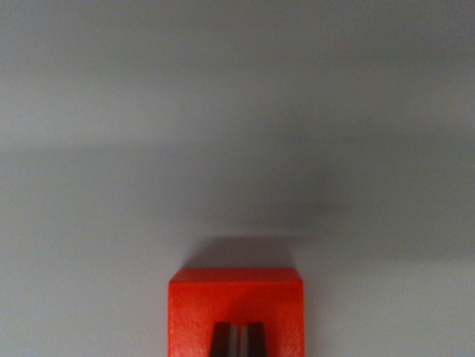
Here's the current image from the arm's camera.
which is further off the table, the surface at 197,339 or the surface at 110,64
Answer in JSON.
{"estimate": "surface at 197,339"}
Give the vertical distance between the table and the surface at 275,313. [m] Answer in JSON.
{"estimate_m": 0.021}
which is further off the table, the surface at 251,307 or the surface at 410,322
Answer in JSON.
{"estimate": "surface at 251,307"}
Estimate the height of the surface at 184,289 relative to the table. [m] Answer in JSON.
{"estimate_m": 0.020}
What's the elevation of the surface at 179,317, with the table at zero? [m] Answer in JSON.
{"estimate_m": 0.020}
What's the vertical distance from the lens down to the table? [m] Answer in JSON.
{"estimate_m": 0.166}
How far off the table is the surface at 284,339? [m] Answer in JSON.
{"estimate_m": 0.021}
